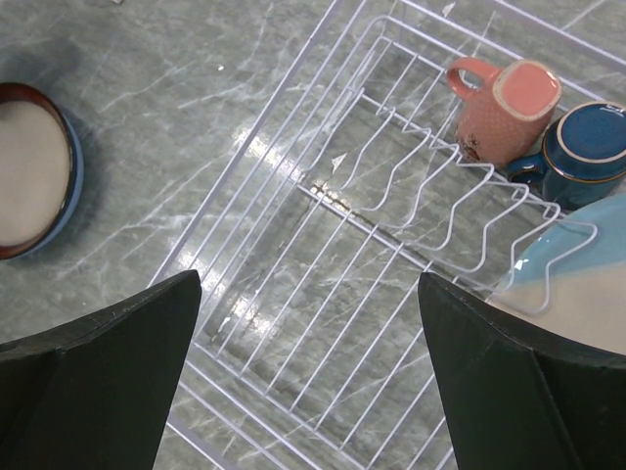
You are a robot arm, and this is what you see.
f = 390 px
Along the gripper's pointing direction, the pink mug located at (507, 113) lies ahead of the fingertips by 160 mm.
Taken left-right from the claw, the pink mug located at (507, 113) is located 137 mm right.
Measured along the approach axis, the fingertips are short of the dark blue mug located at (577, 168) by 133 mm.
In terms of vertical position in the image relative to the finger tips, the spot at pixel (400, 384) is further down.
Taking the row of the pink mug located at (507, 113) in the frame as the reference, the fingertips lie below it.
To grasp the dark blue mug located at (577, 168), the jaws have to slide right.
